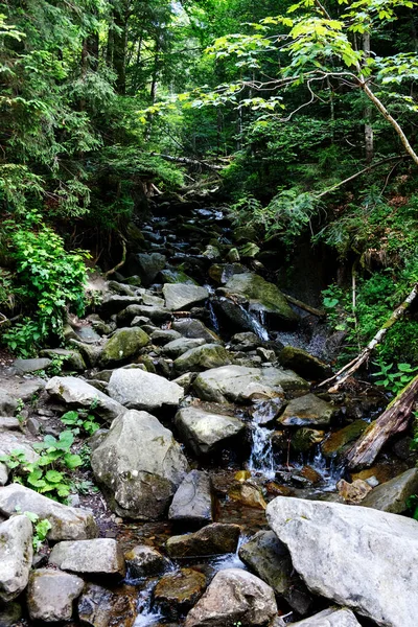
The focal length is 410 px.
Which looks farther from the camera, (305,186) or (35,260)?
(305,186)

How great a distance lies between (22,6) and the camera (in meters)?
7.32

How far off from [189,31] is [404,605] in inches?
838

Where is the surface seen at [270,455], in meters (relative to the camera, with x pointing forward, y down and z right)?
(6.59, 2.26, 0.98)

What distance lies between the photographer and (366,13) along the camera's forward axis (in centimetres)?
527

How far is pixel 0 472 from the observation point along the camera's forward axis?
4277 millimetres

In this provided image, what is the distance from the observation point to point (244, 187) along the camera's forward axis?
14.0 metres

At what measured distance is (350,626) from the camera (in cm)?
301

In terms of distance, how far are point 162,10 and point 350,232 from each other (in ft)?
34.3

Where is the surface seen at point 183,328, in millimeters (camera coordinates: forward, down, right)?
(10352, 379, -641)

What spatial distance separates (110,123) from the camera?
11.2 meters

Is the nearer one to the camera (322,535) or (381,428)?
(322,535)

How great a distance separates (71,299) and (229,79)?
17.5 meters

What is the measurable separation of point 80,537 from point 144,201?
52.8ft

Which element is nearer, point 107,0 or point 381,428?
point 381,428

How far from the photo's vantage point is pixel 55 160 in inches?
341

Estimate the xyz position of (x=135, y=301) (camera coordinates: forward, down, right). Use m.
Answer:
(10.81, -0.31, -1.93)

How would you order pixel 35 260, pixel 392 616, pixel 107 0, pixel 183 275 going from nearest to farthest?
pixel 392 616 → pixel 35 260 → pixel 107 0 → pixel 183 275

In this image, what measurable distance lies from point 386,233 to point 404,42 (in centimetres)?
564

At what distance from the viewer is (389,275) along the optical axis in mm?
8883

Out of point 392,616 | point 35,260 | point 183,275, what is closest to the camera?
point 392,616

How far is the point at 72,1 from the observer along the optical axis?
8234 millimetres

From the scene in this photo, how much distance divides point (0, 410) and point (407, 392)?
17.8 feet
